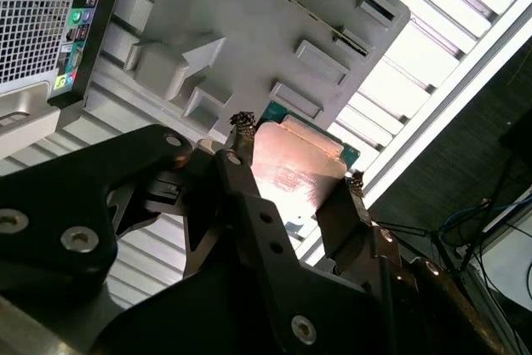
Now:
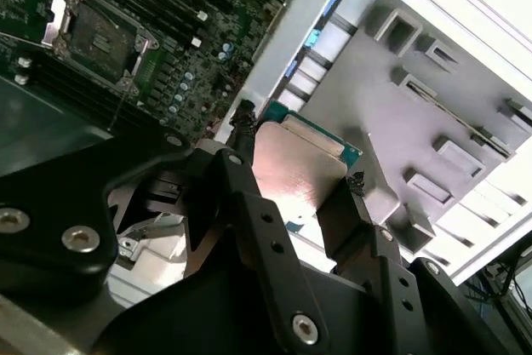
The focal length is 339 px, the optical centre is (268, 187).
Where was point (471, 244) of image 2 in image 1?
hidden
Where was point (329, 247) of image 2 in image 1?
on the gripper
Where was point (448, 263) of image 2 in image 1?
hidden
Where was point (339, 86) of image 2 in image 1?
out of view
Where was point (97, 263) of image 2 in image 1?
on the gripper
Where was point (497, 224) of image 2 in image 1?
[383, 148]
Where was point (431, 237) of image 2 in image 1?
hidden
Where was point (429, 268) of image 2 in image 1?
on the gripper
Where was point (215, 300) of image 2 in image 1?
on the gripper
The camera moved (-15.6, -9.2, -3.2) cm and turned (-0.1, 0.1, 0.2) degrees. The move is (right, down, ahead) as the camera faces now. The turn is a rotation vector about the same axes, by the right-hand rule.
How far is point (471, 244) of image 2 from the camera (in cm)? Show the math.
In image 1: hidden, so can't triangulate
Estimated depth ≈ 43.8 cm
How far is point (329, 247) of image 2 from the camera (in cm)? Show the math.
In image 1: it moves with the camera, so can't triangulate
Estimated depth ≈ 13.8 cm
